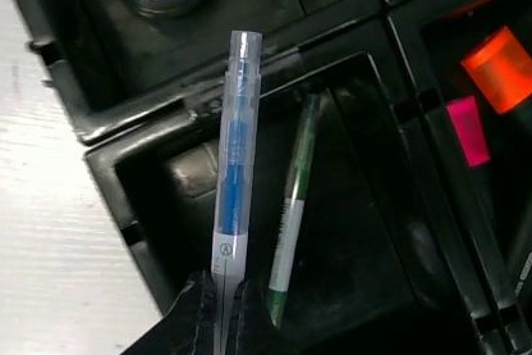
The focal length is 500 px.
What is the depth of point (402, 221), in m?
0.239
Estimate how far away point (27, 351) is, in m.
0.280
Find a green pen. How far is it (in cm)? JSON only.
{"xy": [308, 121], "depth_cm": 25.1}
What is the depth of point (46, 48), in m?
0.179
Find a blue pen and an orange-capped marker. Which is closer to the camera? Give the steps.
Blue pen: pixel (241, 95), depth ≈ 12.7 cm
Orange-capped marker: pixel (499, 66), depth ≈ 23.8 cm
Depths: 12.7 < 23.8
Closer to the camera: blue pen
